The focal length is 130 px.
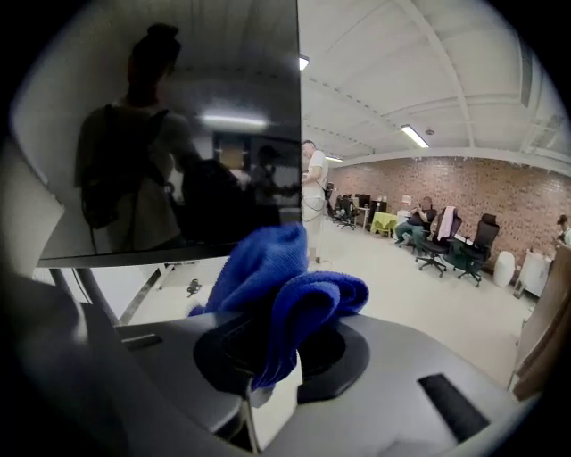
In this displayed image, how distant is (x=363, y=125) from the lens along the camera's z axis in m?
2.568

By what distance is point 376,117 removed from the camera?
2102 millimetres

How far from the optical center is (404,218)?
2.717m

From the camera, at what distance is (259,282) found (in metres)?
0.087

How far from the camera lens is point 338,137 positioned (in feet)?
11.298

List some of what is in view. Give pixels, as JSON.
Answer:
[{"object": "bunched blue microfibre cloth", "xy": [277, 279]}]

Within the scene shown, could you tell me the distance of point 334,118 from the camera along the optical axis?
250.4 centimetres

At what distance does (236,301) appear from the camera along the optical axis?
8.6cm
